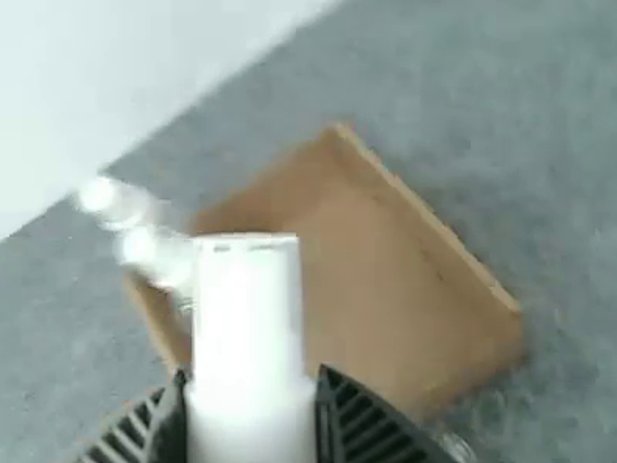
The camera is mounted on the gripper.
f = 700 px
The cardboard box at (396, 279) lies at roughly 0.41 meters from the camera.
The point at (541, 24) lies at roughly 0.45 meters from the camera.
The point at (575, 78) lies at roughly 0.42 meters from the camera.
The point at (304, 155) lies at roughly 0.44 meters from the camera.
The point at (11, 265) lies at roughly 0.51 meters from the camera.
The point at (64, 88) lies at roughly 0.49 meters from the camera.
